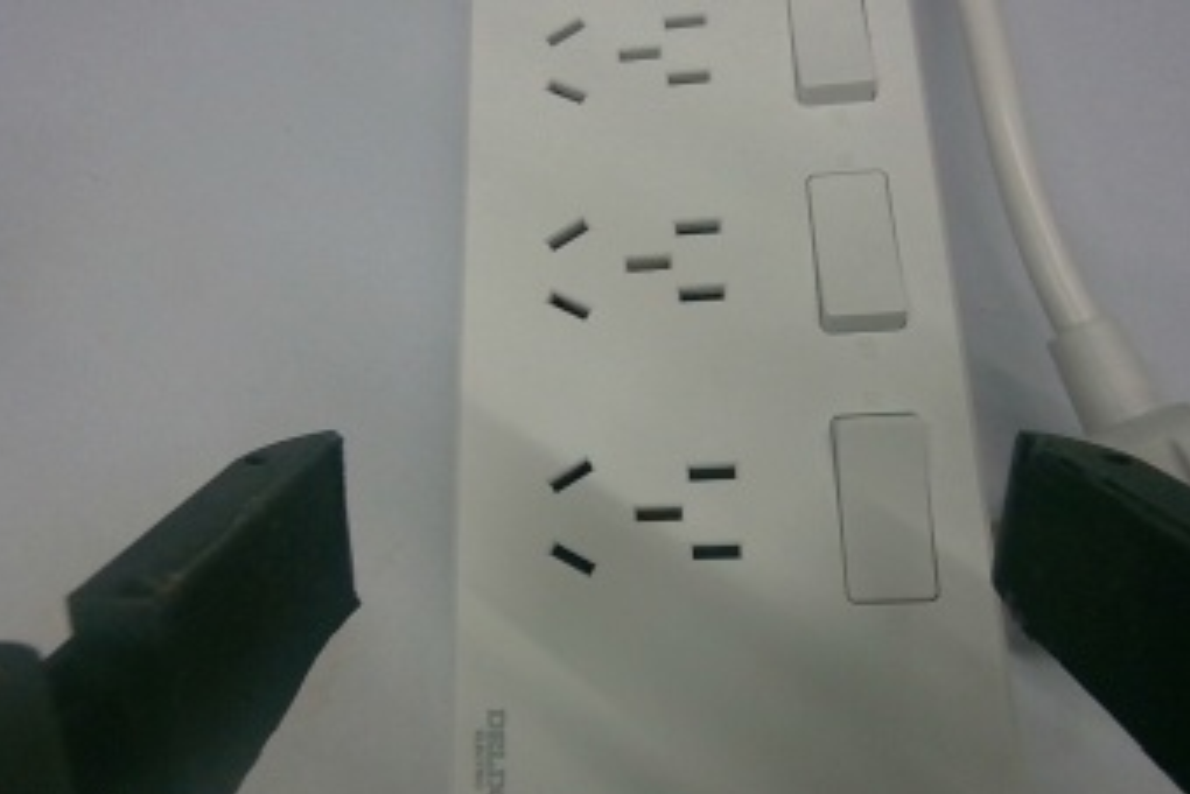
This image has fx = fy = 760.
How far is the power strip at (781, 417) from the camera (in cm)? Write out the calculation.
Actual size ≈ 8.4 cm
Edges: (463, 417), (967, 417)
Size in pixels = 967 − 463 = 504 px
Distance = focal length × actual size / size in pixels = 760 × 8.4 / 504 = 12.7 cm
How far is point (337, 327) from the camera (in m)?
0.170
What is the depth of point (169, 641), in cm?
6.6
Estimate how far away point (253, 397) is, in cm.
16.9
